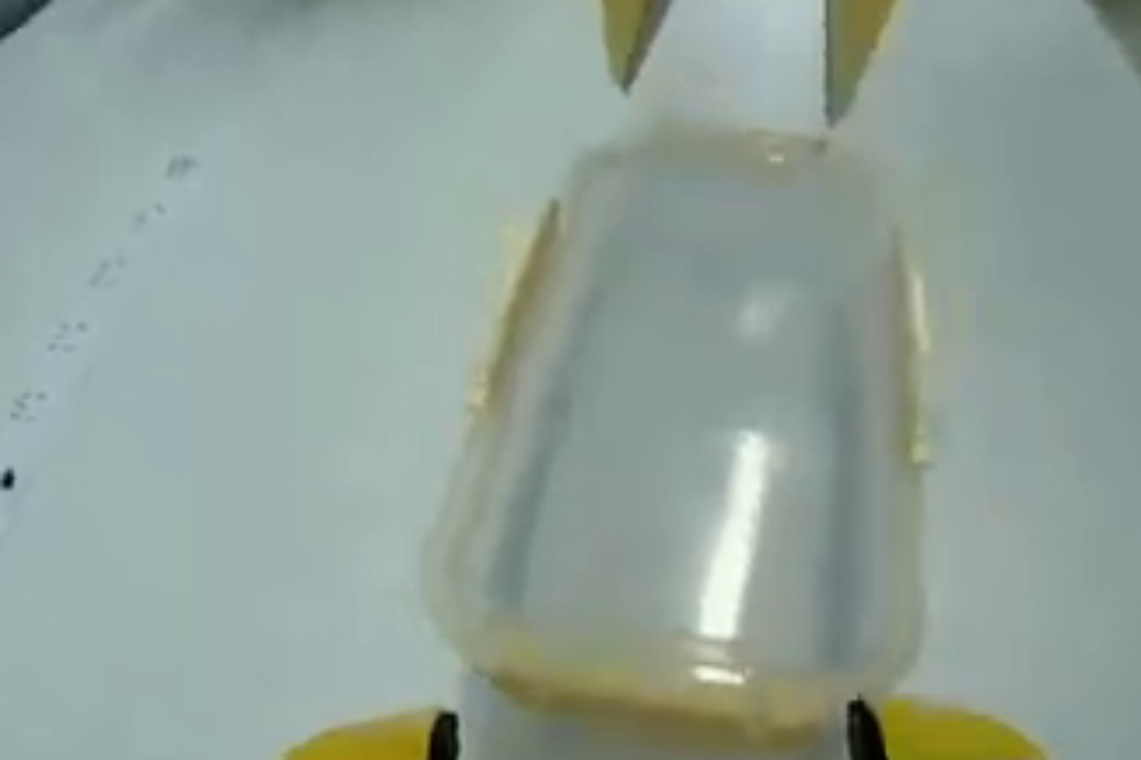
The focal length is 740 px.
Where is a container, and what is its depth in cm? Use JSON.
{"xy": [677, 541], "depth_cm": 23.1}
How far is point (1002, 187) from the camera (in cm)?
33.9
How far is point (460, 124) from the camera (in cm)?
36.9
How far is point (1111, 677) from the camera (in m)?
0.194
